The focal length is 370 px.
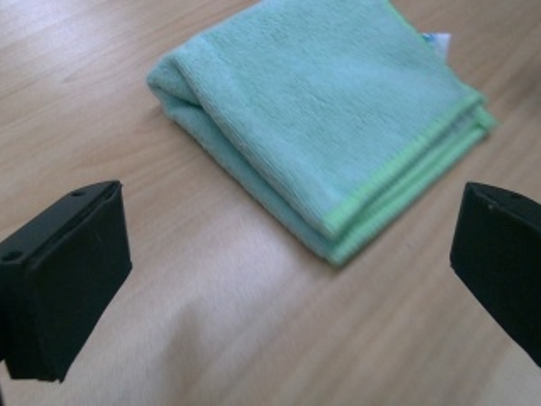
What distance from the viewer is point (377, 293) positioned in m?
0.146

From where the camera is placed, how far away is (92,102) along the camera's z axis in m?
0.188

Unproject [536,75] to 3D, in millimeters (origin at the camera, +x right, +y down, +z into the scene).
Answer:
(156, -75, 215)

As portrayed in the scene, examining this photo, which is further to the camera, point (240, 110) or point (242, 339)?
point (240, 110)

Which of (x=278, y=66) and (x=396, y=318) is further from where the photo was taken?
(x=278, y=66)

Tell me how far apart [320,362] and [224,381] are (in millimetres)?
35

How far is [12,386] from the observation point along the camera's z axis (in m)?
0.118

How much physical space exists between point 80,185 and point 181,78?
66 millimetres

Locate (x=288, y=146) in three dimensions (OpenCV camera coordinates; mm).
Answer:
(7, -24, 154)

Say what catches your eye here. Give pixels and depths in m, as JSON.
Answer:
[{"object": "cloth", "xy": [323, 110], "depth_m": 0.163}]

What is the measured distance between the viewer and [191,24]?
222 millimetres

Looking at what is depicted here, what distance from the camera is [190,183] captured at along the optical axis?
0.547 ft

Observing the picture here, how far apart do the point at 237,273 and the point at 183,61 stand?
0.095m

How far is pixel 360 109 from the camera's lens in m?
0.165

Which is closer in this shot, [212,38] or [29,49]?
[212,38]

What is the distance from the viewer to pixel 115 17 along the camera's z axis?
22.3 centimetres

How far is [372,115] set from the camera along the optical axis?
16.4 centimetres

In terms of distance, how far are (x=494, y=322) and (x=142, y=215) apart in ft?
0.488
